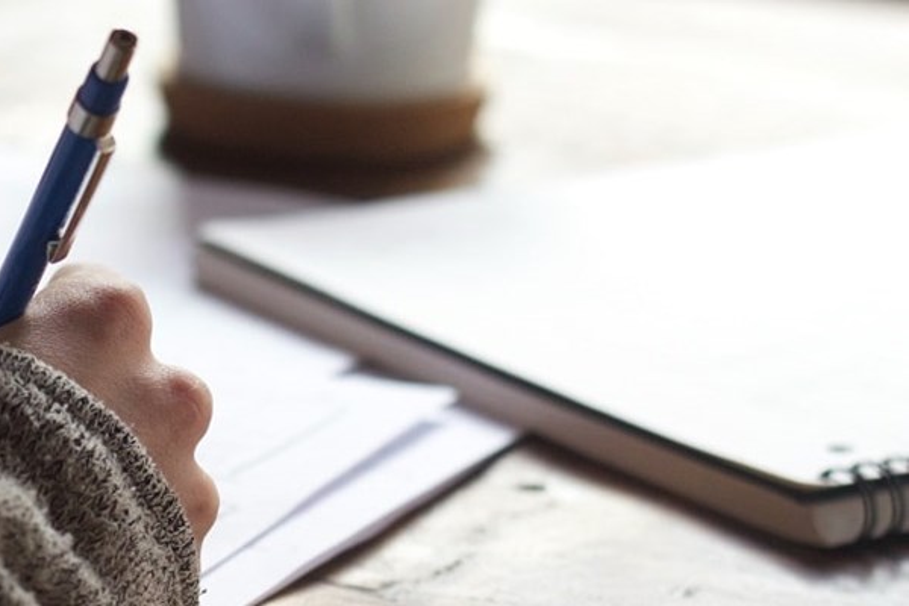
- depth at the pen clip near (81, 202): 29.4in
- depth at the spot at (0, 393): 26.6in
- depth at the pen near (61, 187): 29.2in
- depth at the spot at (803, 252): 37.8in
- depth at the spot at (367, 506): 31.8in
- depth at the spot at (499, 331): 35.4in
